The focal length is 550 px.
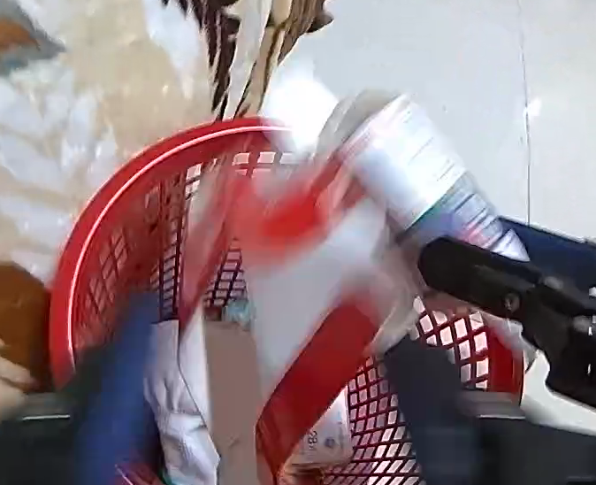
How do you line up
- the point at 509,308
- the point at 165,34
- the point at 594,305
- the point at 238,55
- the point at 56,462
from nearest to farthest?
the point at 56,462 → the point at 594,305 → the point at 509,308 → the point at 165,34 → the point at 238,55

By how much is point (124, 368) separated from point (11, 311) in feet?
0.473

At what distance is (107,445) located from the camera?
73 mm

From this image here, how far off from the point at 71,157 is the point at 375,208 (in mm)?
153

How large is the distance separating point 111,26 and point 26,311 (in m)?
0.171

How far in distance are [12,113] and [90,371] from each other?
0.195 metres

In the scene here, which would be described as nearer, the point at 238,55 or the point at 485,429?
the point at 485,429

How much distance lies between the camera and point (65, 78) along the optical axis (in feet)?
0.834

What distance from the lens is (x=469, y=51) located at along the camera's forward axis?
3.689 feet

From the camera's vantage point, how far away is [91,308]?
0.208 meters

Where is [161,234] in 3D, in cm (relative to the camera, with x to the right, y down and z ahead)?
(-6.6, -0.3, 26.1)

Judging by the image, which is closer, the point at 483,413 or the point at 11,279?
the point at 483,413

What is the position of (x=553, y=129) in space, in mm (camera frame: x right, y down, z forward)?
(566, -231, 1091)

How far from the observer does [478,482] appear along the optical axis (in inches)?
2.65

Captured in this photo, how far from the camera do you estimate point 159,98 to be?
28.3 cm

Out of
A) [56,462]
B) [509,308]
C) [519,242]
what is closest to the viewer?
[56,462]

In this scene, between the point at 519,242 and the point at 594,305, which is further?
the point at 519,242

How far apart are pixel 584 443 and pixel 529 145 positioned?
108.4 centimetres

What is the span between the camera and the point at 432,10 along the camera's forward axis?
1161mm

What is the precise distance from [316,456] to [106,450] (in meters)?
0.225

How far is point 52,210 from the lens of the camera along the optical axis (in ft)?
0.745

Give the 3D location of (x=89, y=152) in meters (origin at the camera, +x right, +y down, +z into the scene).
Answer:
(-0.100, -0.042, 0.247)

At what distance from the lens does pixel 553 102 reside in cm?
114.5
